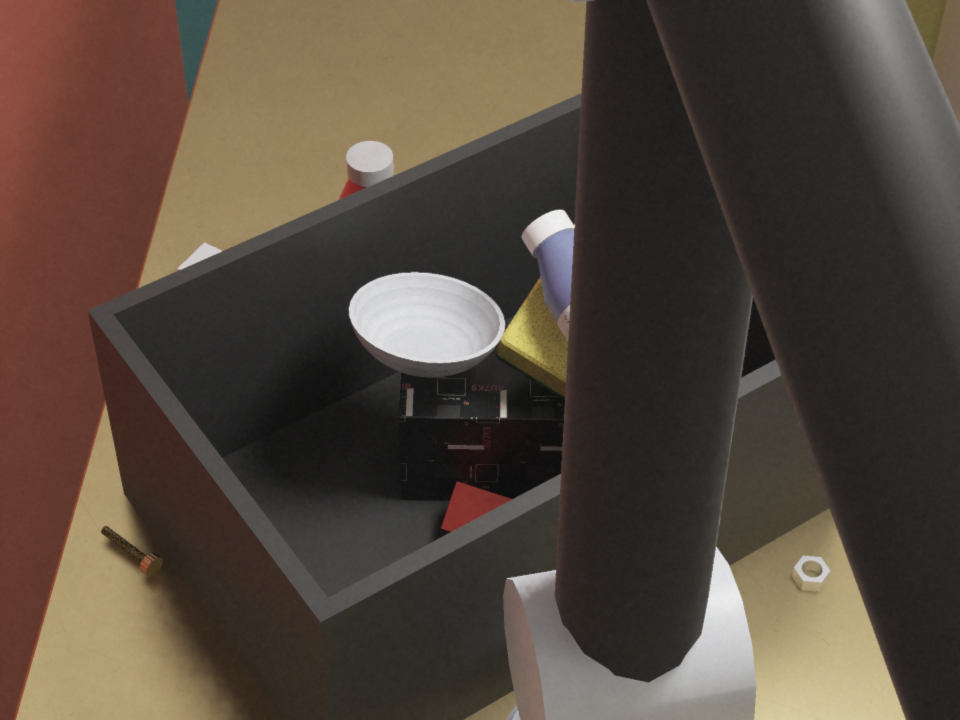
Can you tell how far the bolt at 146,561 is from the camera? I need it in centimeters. 119
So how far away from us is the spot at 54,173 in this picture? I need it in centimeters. 209
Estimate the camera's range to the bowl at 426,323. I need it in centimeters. 120
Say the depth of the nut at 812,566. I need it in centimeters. 121
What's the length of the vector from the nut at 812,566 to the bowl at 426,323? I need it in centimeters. 28
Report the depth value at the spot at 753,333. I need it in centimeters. 123
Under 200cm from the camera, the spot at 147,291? yes
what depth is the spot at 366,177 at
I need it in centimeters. 124
